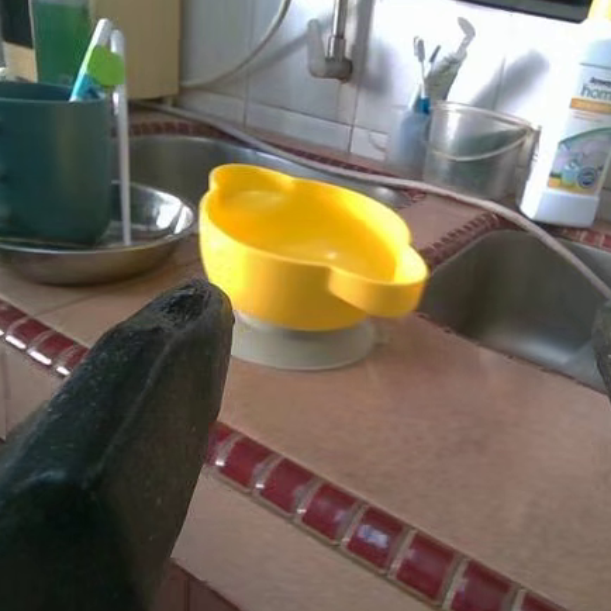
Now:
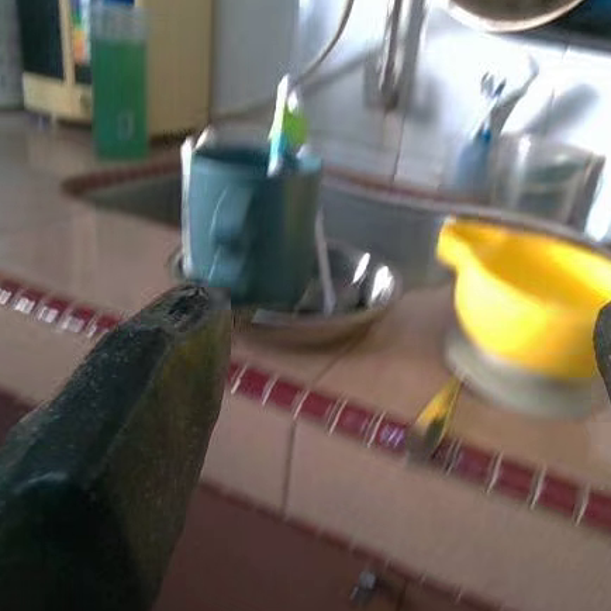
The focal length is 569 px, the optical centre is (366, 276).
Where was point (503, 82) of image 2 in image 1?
[438, 46]
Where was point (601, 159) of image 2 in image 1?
[538, 131]
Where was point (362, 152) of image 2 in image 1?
[319, 125]
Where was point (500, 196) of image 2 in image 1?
[431, 169]
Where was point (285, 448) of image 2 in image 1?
[5, 377]
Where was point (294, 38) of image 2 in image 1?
[256, 6]
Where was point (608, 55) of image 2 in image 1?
[559, 20]
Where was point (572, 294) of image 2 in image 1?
[363, 247]
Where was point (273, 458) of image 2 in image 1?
[0, 387]
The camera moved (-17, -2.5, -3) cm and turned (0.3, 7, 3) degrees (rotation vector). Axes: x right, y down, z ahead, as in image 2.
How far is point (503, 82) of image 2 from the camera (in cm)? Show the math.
Same point in image 1: (438, 46)
Lens distortion: small
With the camera's turn undone = (438, 46) rotated by (-0.3, -7, -3) degrees = (356, 49)
Shift in x = 356 - 503 = -147 px
Pixels from centre = 356 - 366 = -10 px
Depth = (focal length * move right - pixels from centre * move ahead) / shift = (569 * (-17) - (-10) * (-3)) / (-147) = (-9673 - 30) / (-147) = -9703 / (-147) = 66.0 cm
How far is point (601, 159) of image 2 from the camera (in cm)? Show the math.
Same point in image 1: (538, 131)
Lens distortion: small
With the camera's turn undone = (538, 131) rotated by (-0.3, -7, -3) degrees = (457, 131)
Shift in x = 457 - 601 = -144 px
Pixels from centre = 457 - 366 = 91 px
Depth = (focal length * move right - pixels from centre * move ahead) / shift = (569 * (-17) - 91 * (-3)) / (-144) = (-9673 - (-273)) / (-144) = -9400 / (-144) = 65.3 cm
